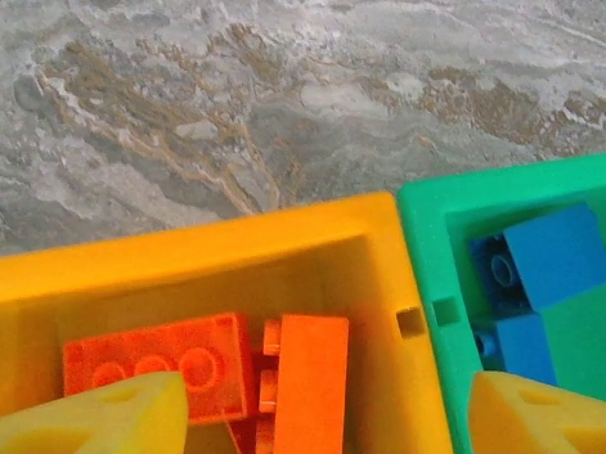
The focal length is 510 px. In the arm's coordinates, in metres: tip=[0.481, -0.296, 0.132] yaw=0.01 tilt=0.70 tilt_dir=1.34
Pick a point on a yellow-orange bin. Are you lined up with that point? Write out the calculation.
Yellow-orange bin: at (160, 255)
Where the gripper would land if it went straight down: (292, 376)
Gap right in the picture ≈ -0.035 m
Gap up in the picture ≈ 0.030 m
Picture right, in the arm's axes = (cos(yaw), sin(yaw)) = (cos(0.01), sin(0.01)) = (1.000, 0.010)
Picture up, in the arm's axes = (-sin(yaw), cos(yaw)) = (-0.010, 1.000)
Move = gap right · picture right + gap up · picture up = -0.035 · (1.000, 0.010) + 0.030 · (-0.010, 1.000) = (-0.035, 0.030) m
New position = tip + move = (0.481, -0.296) + (-0.035, 0.030) = (0.446, -0.266) m
Distance to move = √((-0.035)² + 0.030²) = 0.046 m
Lined up (within 0.02 m)? 0.046 ≥ 0.02, so no
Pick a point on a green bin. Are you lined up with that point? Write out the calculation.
Green bin: at (443, 210)
Where the gripper would land if it went straight down: (292, 376)
Gap right in the picture ≈ 0.037 m
Gap up in the picture ≈ 0.044 m
Picture right, in the arm's axes = (cos(yaw), sin(yaw)) = (cos(0.01), sin(0.01)) = (1.000, 0.010)
Picture up, in the arm's axes = (-sin(yaw), cos(yaw)) = (-0.010, 1.000)
Move = gap right · picture right + gap up · picture up = 0.037 · (1.000, 0.010) + 0.044 · (-0.010, 1.000) = (0.037, 0.044) m
New position = tip + move = (0.481, -0.296) + (0.037, 0.044) = (0.518, -0.252) m
Distance to move = √(0.037² + 0.044²) = 0.057 m
Lined up (within 0.02 m)? 0.057 ≥ 0.02, so no
